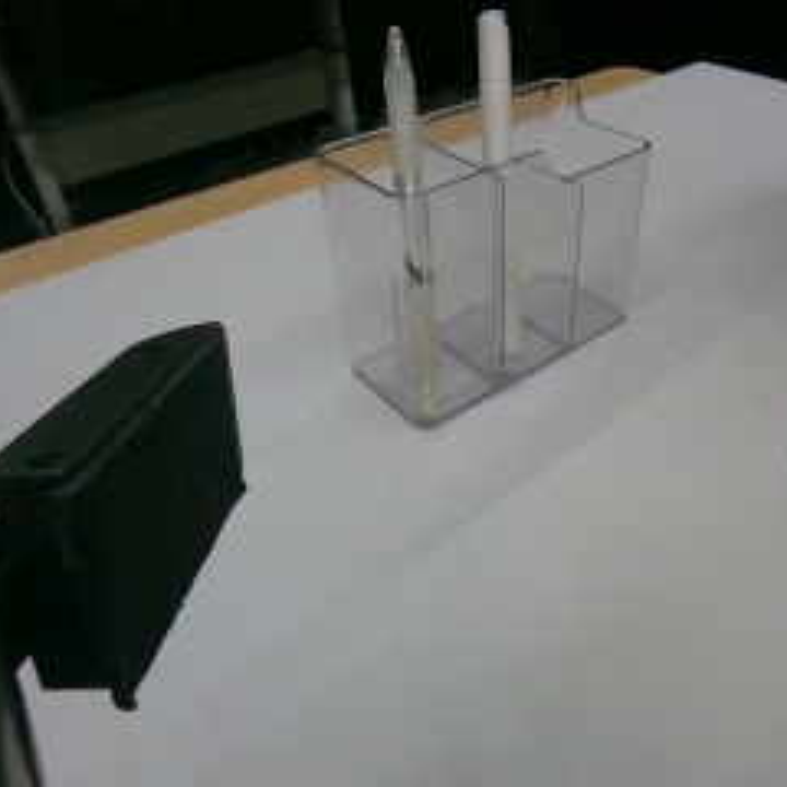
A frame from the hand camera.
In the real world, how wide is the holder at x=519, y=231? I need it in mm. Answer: 132 millimetres
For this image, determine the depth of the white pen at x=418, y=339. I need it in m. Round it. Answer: 0.27 metres
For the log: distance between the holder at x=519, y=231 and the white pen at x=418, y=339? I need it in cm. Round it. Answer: 6 centimetres
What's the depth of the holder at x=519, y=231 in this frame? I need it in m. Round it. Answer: 0.27 metres
